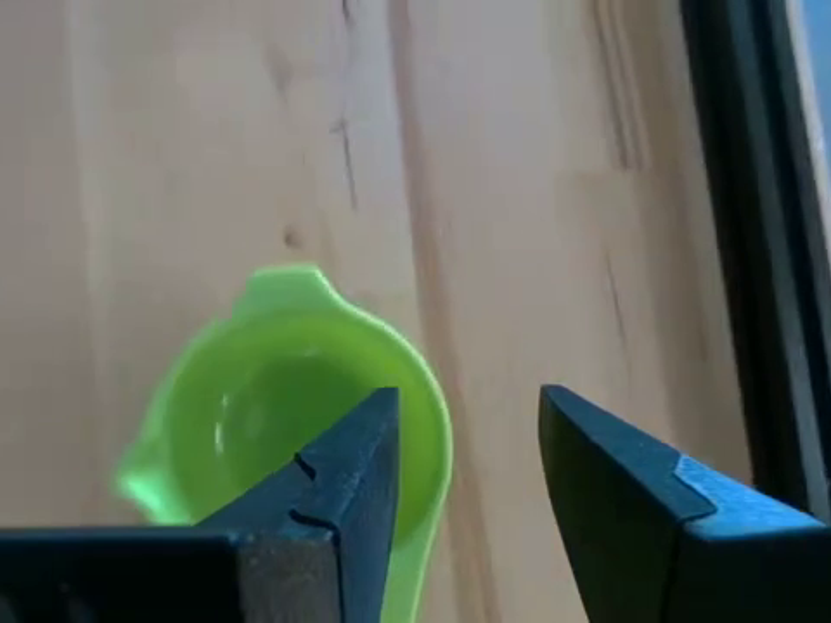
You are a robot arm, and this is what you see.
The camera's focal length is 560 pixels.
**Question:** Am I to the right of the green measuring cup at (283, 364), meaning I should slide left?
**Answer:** yep

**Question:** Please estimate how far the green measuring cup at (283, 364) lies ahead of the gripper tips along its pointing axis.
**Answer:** approximately 1.0 in

